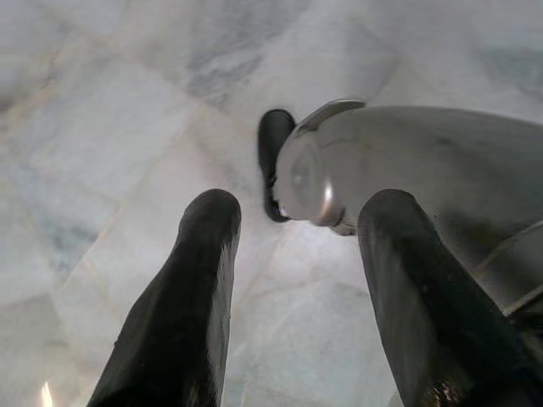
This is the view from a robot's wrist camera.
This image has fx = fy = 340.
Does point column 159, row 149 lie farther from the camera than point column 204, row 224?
Yes

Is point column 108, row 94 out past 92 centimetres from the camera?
No

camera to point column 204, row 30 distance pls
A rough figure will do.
About 54 centimetres

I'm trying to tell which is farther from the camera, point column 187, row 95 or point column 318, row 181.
Point column 187, row 95

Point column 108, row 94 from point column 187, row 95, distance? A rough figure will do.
About 13 centimetres

